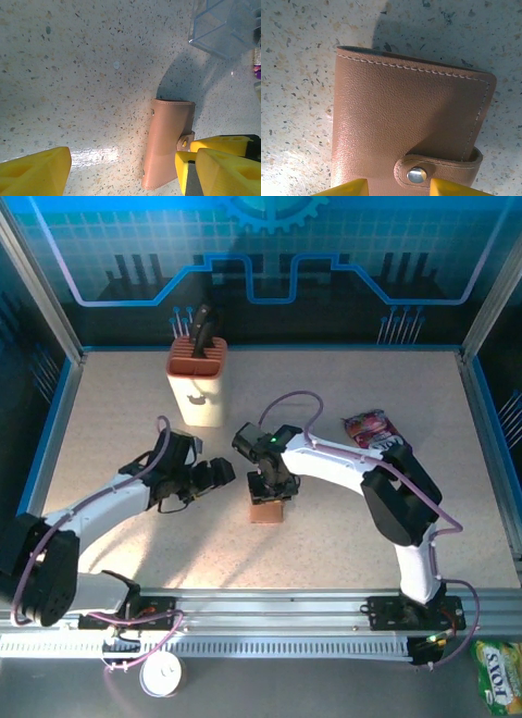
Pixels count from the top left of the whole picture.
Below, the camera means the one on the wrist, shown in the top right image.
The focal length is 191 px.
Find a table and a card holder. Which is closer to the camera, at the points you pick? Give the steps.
Table: at (288, 72), depth ≈ 10.9 cm
Card holder: at (410, 120), depth ≈ 8.8 cm
Depths: 8.8 < 10.9
Closer to the camera: card holder
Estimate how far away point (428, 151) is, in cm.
9.3
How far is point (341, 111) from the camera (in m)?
0.091
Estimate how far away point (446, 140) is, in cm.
9.1
